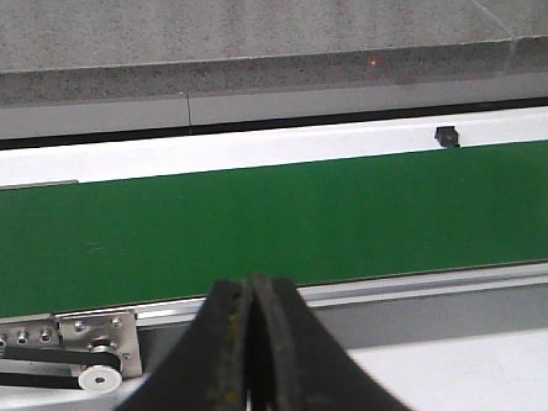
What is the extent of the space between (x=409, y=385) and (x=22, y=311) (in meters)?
0.270

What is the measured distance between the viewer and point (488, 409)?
42.4cm

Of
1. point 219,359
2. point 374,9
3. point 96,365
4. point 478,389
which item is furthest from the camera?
point 374,9

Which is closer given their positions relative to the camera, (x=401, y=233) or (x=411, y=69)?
(x=401, y=233)

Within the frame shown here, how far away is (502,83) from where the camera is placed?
730 millimetres

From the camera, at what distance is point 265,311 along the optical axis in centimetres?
10.5

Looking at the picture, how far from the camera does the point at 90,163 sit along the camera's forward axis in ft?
2.162

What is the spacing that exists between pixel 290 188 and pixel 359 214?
0.064 meters

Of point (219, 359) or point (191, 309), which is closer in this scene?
point (219, 359)

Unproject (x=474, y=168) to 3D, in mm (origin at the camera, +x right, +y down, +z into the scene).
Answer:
(171, -32, 527)

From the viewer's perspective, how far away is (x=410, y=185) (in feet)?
1.665

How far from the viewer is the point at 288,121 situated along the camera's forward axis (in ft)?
2.363

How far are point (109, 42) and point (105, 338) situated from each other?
0.396 metres

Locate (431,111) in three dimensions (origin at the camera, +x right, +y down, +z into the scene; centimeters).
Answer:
(19.1, -11.4, 74.2)

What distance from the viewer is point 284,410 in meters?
0.075

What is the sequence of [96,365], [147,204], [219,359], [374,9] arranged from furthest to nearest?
[374,9], [147,204], [96,365], [219,359]

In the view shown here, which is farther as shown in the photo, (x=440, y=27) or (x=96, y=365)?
(x=440, y=27)

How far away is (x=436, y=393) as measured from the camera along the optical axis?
1.423 ft

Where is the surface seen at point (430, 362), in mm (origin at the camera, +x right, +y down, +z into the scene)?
(113, 114, 454)

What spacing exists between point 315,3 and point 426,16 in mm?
144

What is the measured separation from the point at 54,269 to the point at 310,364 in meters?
0.384

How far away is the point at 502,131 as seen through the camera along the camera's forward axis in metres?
0.708

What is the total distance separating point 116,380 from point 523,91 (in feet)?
1.925
